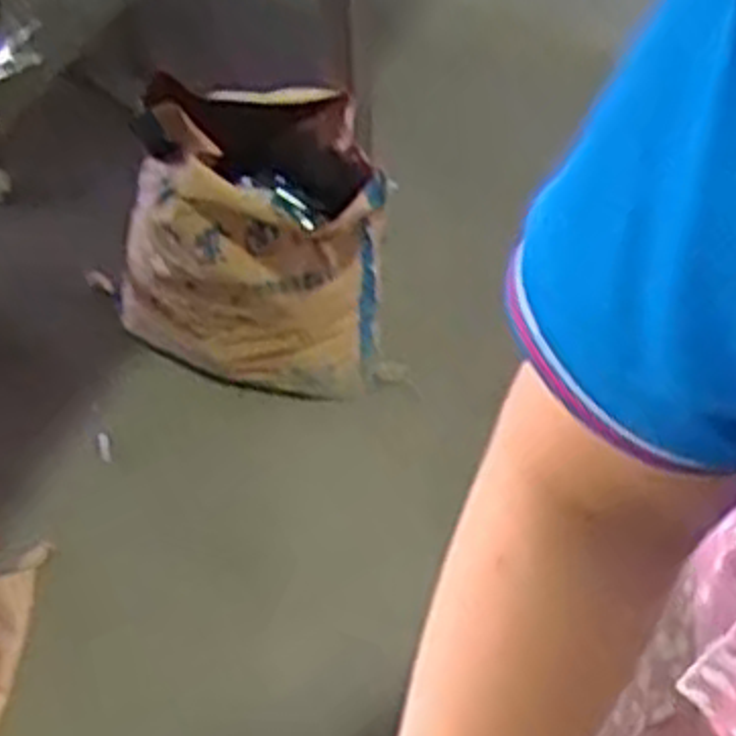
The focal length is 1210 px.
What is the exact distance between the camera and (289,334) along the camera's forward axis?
141.1cm

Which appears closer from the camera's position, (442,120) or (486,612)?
(486,612)

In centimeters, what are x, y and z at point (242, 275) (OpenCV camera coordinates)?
(-13.5, -9.9, 130.0)

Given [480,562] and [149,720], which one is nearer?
[480,562]

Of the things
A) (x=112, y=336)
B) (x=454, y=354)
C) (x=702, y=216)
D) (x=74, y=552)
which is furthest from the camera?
(x=112, y=336)

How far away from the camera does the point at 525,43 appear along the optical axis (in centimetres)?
186.5

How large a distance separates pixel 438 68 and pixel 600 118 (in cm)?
123.1

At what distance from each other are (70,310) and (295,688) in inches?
26.96

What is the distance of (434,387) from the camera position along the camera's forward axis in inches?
62.01

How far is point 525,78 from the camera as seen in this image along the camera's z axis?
6.178ft

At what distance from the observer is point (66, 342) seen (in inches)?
72.07

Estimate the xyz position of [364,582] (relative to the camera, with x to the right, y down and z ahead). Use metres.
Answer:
(-0.004, 0.277, 1.564)

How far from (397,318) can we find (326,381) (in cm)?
12.5

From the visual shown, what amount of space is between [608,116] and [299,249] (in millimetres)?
964

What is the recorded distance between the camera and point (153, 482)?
4.898 ft

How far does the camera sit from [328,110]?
130.9cm

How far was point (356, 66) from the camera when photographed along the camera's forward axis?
131.0 cm

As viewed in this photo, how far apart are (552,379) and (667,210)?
0.289ft

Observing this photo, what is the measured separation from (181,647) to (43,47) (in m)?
0.90

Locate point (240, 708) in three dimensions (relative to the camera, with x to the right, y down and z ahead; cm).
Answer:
(-15.8, 42.4, 149.8)

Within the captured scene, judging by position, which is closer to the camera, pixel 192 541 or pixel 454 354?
pixel 192 541

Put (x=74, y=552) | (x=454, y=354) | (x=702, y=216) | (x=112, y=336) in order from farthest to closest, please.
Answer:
(x=112, y=336), (x=454, y=354), (x=74, y=552), (x=702, y=216)

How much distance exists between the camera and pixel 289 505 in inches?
59.23
